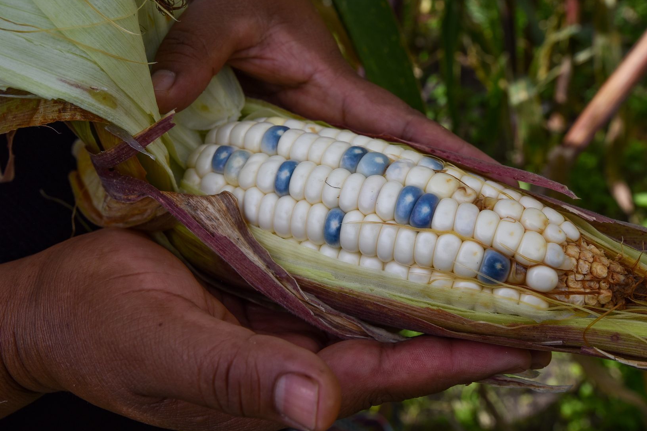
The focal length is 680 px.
### Please tell me the depth of the purple husk leaf located at (x=230, y=240) as seen from the camera. (Unit: millimeters)
207

### What's nearer the camera in this picture, the corn cob or pixel (x=128, y=327)?
pixel (x=128, y=327)

### the depth at pixel (x=476, y=299)? (Unit: millimeters)
209

### What's the straight distance from the purple husk leaf located at (x=230, y=240) over to the corn cob located at (x=401, y=214)? (Unit: millimeters)
53

### How far is pixel (x=476, y=299) away from pixel (x=123, y=93)? (Unit: millimeters)
122

### Is the gap between the camera and pixel (x=52, y=16) smaller than 410 mm?
yes

### Let me know the depth of pixel (x=123, y=93). (Unit: millimeters)
199

